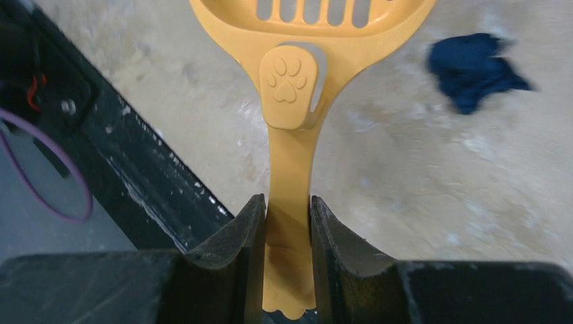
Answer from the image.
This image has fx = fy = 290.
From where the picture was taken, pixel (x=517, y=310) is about 3.1 cm away.
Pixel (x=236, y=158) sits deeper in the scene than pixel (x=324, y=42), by 16.5 cm.
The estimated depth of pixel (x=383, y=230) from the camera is 23.1 cm.
